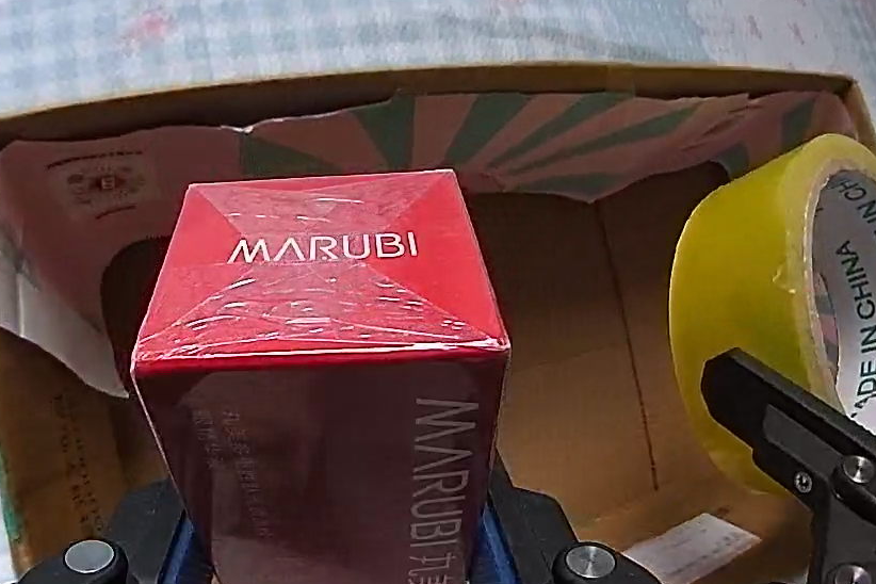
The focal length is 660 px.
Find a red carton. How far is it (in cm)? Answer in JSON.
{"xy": [321, 346], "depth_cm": 6.9}
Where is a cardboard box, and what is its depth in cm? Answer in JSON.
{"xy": [594, 419], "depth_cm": 25.4}
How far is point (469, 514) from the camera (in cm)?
8.5
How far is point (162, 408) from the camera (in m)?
0.072
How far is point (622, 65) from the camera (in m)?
0.172
